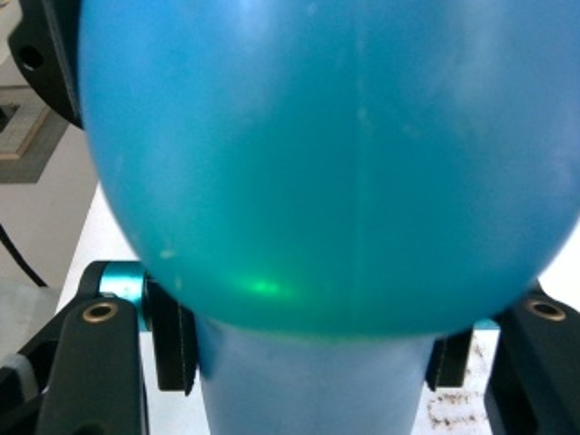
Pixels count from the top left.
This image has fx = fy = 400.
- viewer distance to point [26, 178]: 1.151 m
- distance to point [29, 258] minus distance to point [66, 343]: 0.907 m
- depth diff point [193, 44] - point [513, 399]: -0.028 m
